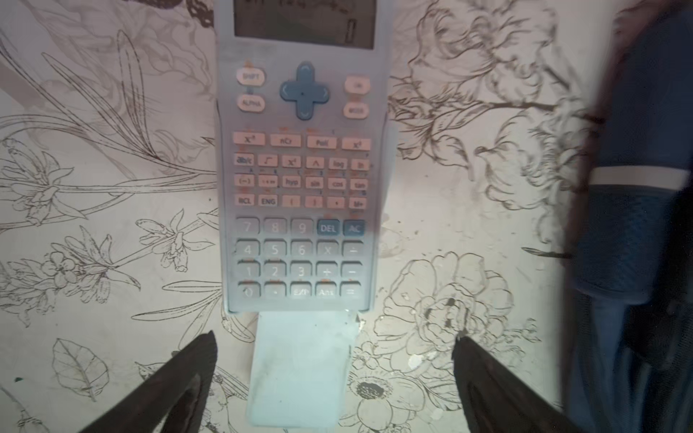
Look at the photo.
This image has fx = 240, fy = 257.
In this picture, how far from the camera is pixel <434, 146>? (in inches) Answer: Measured from the camera, pixel <434, 146> is 6.3 inches away.
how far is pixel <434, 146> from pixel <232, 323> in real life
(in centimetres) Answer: In the real scene, pixel <232, 323> and pixel <434, 146> are separated by 17.8 centimetres, point to point.
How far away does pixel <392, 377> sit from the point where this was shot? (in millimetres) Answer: From where the picture was taken, pixel <392, 377> is about 195 millimetres away.
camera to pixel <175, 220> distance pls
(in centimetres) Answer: The camera sees pixel <175, 220> at a depth of 15.2 centimetres.
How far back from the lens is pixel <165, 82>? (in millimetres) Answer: Looking through the camera, pixel <165, 82> is about 136 millimetres away.
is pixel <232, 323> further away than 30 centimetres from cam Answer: No
